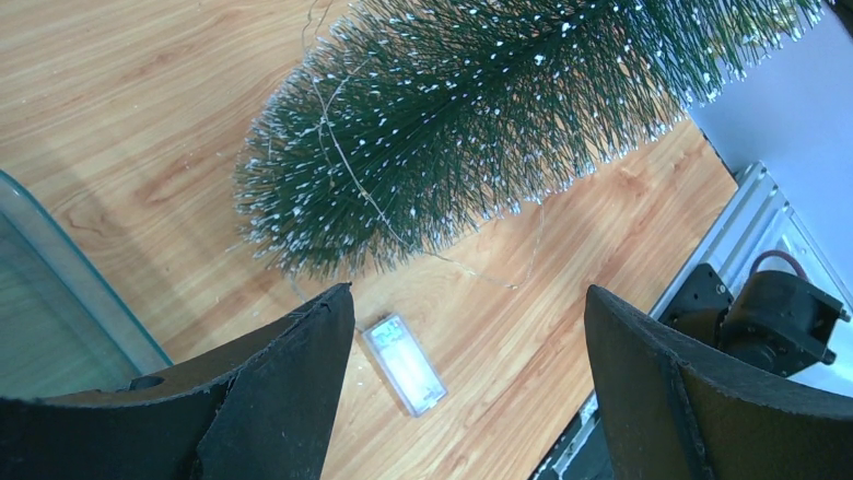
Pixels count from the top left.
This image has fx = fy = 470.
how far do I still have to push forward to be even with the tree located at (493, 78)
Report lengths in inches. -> about 3 in
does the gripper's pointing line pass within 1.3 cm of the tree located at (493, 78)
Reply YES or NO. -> NO
